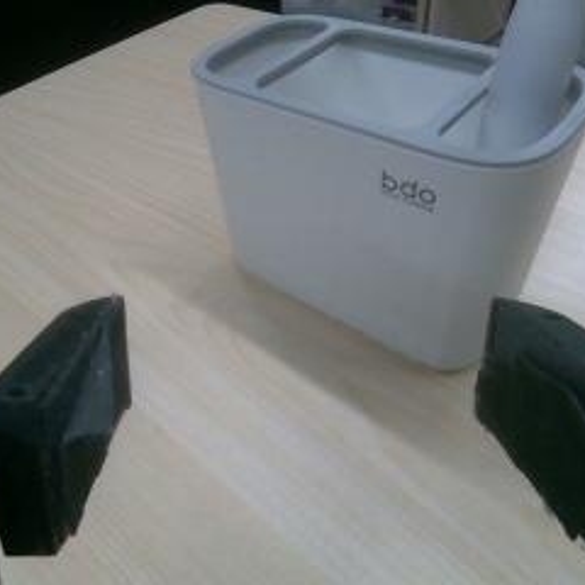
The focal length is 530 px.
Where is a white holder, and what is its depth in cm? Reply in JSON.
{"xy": [374, 232], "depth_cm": 20.2}
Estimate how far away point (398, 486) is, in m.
0.206
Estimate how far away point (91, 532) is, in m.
0.206
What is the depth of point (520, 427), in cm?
8.5
